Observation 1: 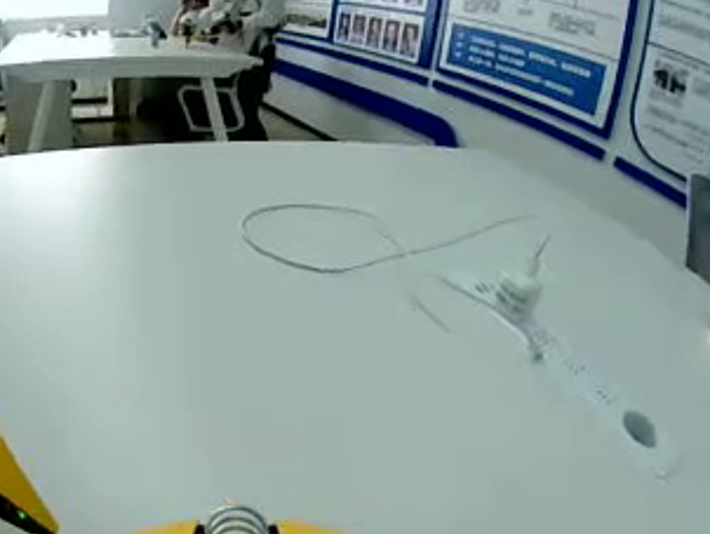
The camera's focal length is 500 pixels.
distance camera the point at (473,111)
around 2.645 m
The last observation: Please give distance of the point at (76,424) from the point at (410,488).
around 0.195 m
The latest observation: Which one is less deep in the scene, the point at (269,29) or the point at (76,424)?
the point at (76,424)
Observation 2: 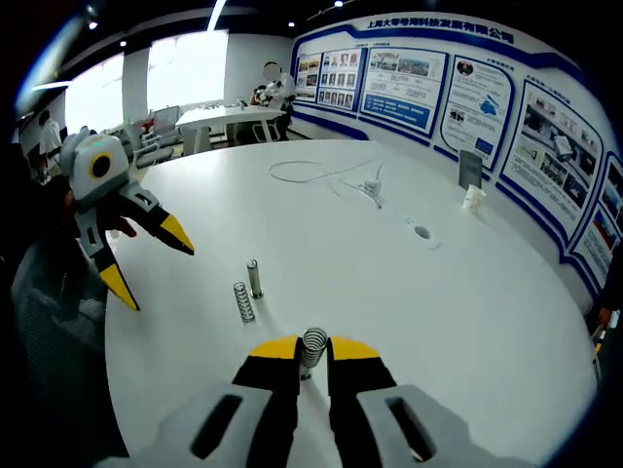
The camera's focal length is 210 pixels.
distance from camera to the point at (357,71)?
around 2.168 m
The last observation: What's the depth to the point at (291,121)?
around 4.255 m
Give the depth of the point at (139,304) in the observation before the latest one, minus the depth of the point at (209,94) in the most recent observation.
-2.673 m
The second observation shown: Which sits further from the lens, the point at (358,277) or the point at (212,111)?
the point at (212,111)
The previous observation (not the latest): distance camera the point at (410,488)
around 0.262 m
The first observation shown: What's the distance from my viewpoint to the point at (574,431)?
around 0.335 m
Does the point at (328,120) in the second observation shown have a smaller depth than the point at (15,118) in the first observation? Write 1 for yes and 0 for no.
0
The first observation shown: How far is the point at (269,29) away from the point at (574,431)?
around 2.495 m
